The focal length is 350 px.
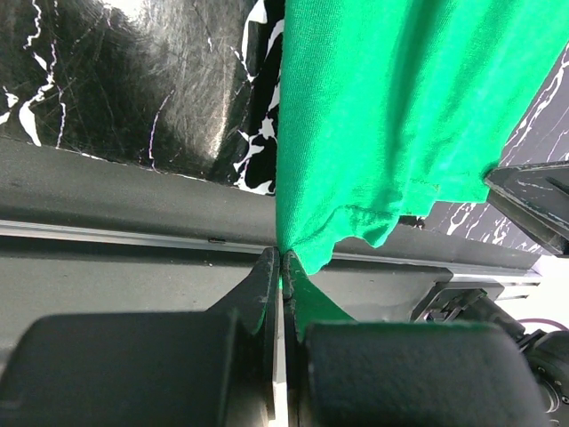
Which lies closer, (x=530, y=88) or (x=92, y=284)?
(x=92, y=284)

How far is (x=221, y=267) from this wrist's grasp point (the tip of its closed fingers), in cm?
4.4

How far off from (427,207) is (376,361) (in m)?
0.212

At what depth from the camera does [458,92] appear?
0.622 ft

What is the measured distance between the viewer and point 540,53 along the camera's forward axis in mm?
207

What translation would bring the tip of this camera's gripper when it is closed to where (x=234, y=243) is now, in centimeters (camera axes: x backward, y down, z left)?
(-5.1, -0.4, 2.8)

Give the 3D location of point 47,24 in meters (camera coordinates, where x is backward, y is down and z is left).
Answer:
(-0.094, -0.052, 0.065)

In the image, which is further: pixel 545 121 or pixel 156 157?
pixel 545 121

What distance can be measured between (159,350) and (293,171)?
0.116 meters

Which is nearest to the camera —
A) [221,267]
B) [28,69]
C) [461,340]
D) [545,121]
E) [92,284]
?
[461,340]

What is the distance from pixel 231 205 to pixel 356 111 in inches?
3.09

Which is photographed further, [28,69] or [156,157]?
[156,157]

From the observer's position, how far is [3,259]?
12.0 centimetres

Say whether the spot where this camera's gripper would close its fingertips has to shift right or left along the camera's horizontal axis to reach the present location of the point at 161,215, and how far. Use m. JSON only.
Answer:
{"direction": "left", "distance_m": 0.057}

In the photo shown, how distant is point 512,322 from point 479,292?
0.045 metres

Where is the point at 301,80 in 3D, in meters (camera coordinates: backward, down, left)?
(-0.133, -0.052, -0.006)

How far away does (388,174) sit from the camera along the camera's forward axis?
19.2cm

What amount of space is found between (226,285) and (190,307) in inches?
0.85

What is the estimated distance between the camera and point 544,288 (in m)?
0.615

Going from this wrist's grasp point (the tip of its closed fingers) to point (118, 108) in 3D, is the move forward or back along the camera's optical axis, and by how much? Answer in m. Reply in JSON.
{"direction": "back", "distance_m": 0.035}

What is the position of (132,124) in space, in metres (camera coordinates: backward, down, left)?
(-0.119, -0.032, 0.053)

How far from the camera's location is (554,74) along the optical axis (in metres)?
0.244

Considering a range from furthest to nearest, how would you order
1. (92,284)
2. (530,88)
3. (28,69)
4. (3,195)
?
(530,88) > (92,284) > (3,195) > (28,69)

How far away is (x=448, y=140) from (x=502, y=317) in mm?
264

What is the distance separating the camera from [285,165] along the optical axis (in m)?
0.143

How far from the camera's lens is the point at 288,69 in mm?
131

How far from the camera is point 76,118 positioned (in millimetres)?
109
